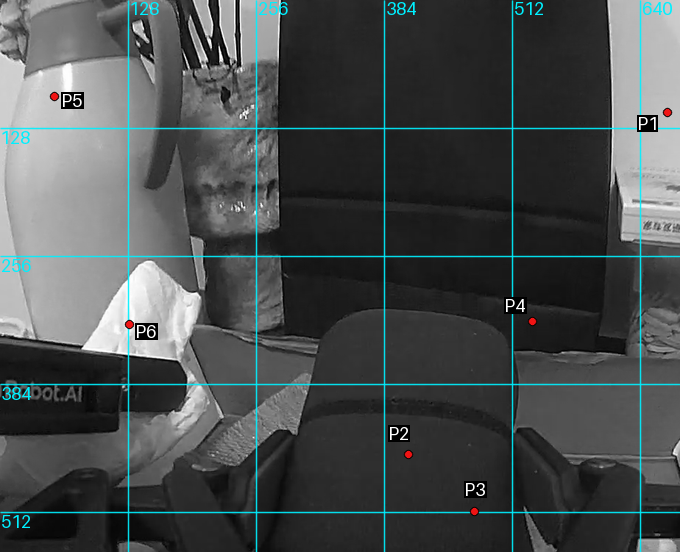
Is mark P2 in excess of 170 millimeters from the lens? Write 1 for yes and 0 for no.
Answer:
0
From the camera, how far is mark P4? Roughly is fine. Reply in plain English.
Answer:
The camera is separated from mark P4 by 364 millimeters.
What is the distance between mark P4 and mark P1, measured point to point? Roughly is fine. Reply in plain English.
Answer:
As the crow flies, mark P4 to mark P1 is 212 millimeters.
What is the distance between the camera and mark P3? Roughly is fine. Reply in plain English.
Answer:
Looking through the camera, mark P3 is about 107 millimeters away.
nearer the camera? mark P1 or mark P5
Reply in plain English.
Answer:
Looking at mark P1 and mark P5, the camera sits closer to mark P5.
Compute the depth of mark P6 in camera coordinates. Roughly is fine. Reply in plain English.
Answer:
The camera depth at mark P6 is 199 millimeters.
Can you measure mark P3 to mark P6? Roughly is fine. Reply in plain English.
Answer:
The real-world distance between mark P3 and mark P6 is approximately 146 millimeters.
